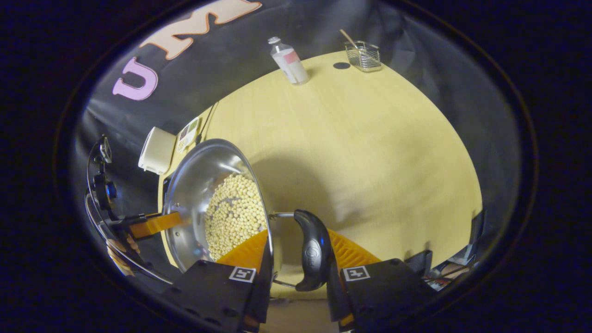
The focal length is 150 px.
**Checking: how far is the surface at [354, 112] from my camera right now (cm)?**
28.0 cm

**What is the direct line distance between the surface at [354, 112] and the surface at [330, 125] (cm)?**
6.7 cm

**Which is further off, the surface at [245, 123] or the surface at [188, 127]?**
The surface at [188, 127]

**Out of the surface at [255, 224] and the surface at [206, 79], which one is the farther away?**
The surface at [206, 79]

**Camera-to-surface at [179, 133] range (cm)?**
58.9 cm

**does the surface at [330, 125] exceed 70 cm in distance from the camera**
No

